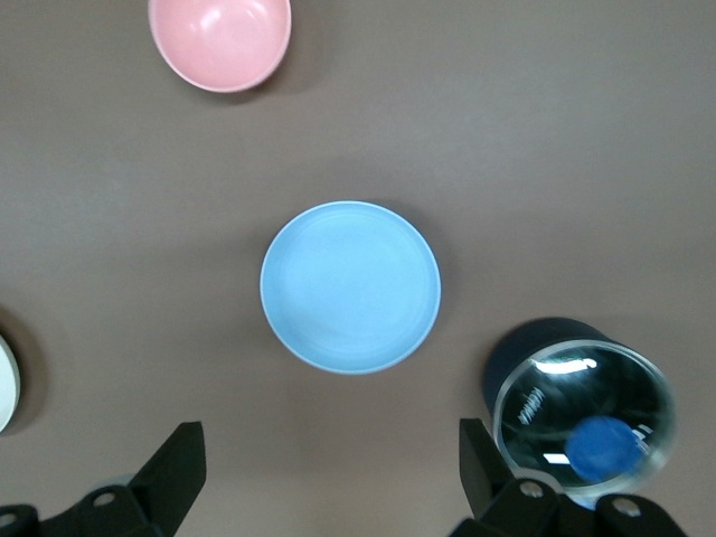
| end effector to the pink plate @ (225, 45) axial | 32.0 cm |
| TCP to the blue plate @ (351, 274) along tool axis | 33.4 cm |
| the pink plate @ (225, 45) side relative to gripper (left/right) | Left |
